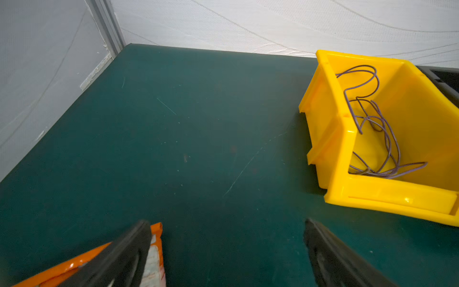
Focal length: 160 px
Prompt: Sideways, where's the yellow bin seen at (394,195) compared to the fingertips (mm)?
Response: Right 149 mm.

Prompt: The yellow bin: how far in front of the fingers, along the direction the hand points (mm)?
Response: Approx. 43 mm.

